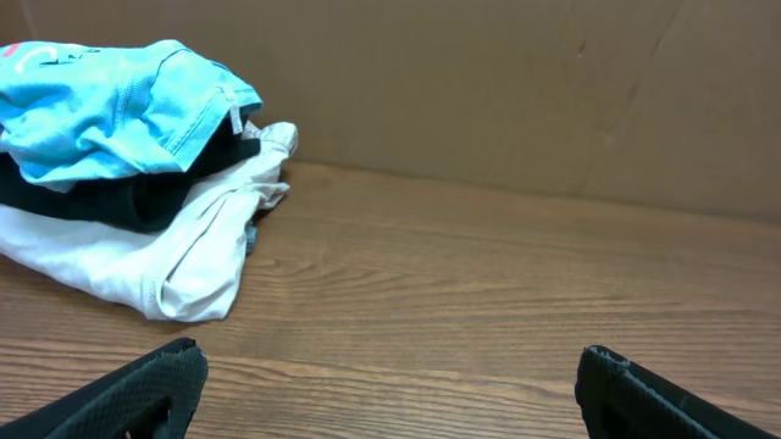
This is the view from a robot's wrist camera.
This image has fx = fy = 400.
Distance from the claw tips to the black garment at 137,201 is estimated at 0.29 m.
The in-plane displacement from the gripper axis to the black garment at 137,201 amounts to 0.20 m left and 0.05 m down.
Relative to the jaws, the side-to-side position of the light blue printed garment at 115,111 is 0.20 m left.
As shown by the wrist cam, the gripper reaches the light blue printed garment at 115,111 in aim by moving up.
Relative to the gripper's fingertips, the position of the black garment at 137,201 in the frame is higher.
